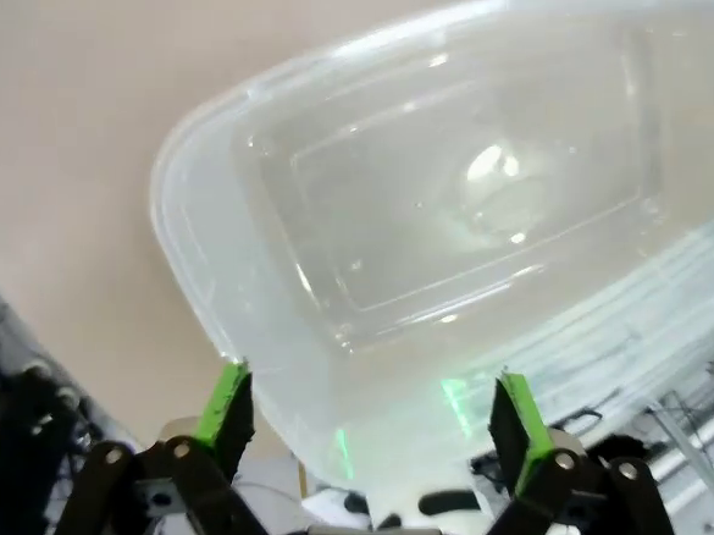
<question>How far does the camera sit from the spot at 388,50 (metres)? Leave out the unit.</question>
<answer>0.225</answer>
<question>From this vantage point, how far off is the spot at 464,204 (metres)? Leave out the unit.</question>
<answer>0.273</answer>
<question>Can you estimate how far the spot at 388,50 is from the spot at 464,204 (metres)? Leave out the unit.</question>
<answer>0.106</answer>
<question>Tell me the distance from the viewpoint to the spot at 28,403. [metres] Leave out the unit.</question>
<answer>1.066</answer>
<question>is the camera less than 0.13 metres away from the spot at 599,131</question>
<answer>No.</answer>
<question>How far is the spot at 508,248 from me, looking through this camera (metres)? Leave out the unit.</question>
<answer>0.292</answer>
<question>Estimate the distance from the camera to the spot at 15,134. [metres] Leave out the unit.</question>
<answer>0.203</answer>
